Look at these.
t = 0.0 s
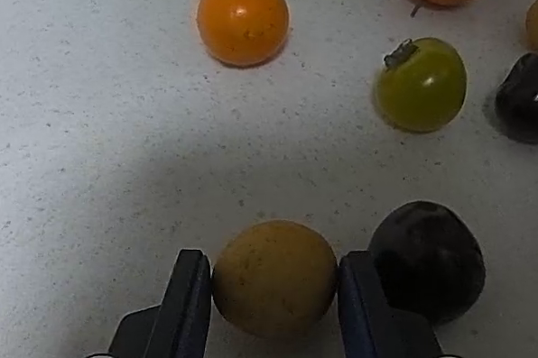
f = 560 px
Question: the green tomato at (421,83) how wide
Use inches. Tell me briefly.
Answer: 1.1 in or so.

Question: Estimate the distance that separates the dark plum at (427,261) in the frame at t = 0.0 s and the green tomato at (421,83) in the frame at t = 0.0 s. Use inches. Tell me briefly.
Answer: I get 2.3 in.

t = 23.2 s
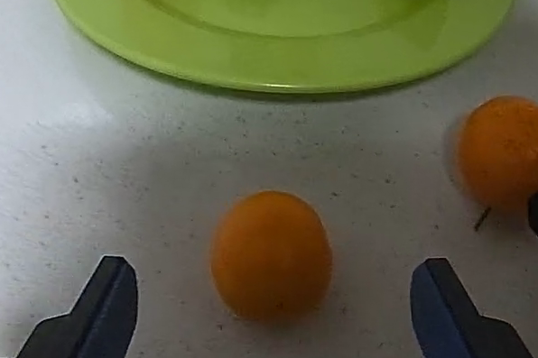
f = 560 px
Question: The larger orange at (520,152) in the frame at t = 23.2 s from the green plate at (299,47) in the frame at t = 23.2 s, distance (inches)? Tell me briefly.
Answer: 3.5 in or so.

